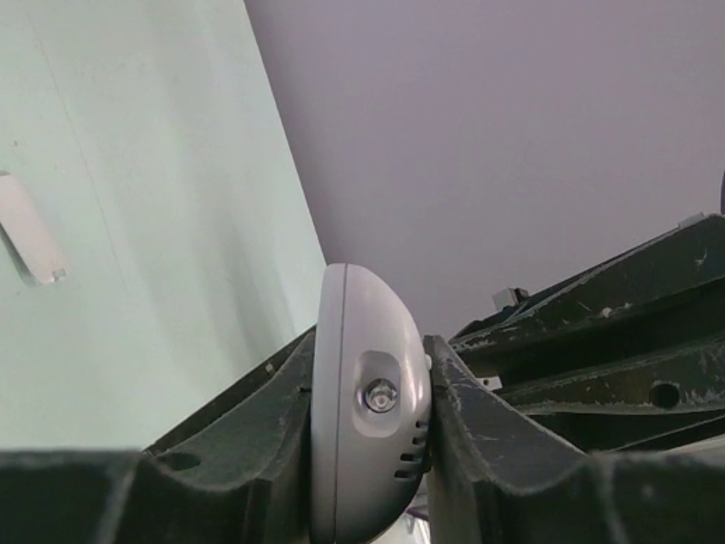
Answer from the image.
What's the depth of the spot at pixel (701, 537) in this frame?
0.03 meters
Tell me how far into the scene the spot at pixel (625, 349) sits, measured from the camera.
0.20 meters
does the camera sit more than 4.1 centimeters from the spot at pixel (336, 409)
yes
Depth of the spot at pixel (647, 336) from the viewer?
0.20 meters
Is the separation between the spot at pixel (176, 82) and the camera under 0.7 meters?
yes
